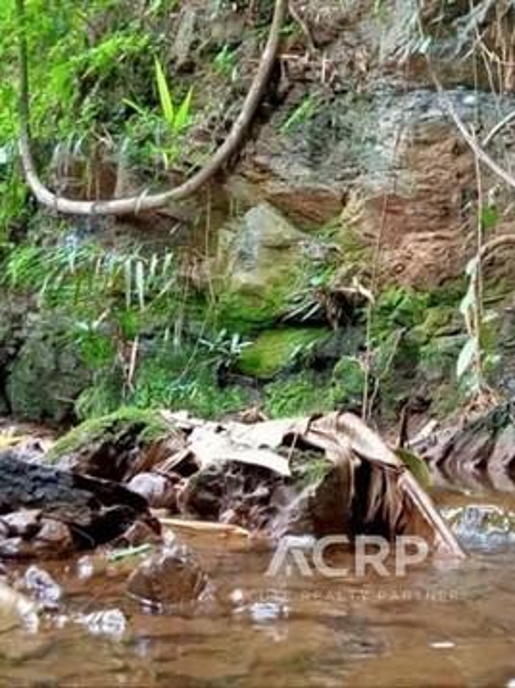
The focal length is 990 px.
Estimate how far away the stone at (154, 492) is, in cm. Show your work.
Endpoints: (127, 487), (176, 487)
Physical span ≈ 16.8 cm
Span in pixels = 176 − 127 = 49 px
Distance from the camera = focal length × physical span / span in pixels = 990 × 16.8 / 49 = 339.4 cm
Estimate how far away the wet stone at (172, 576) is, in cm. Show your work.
Endpoints: (127, 582), (207, 581)
Physical span ≈ 17.8 cm
Span in pixels = √((207 − 127)² + (582 − 581)²) = 80 px
Distance from the camera = focal length × physical span / span in pixels = 990 × 17.8 / 80 = 220.3 cm
